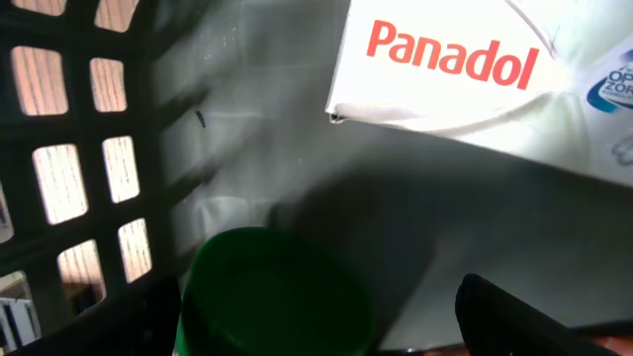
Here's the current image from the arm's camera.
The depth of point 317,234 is 14.2cm.
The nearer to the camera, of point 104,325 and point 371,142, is point 104,325.
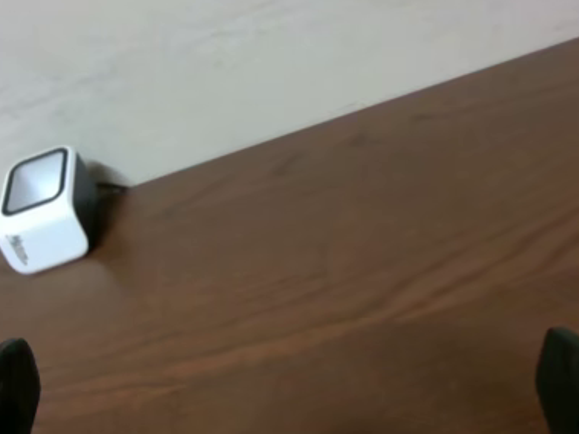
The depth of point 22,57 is 51.8cm.
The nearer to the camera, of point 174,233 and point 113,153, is point 174,233.
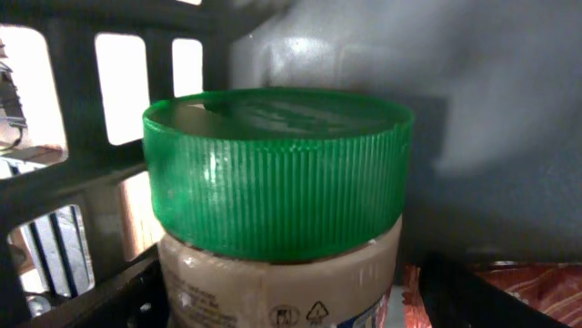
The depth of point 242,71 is 10.6cm.
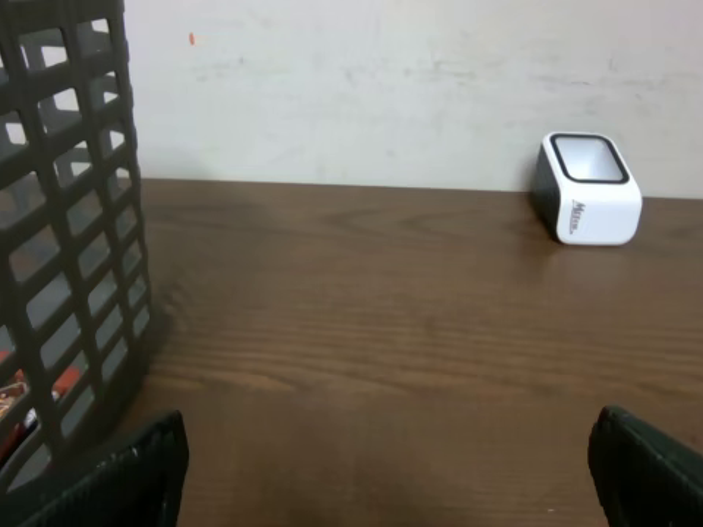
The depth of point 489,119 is 55.1cm.
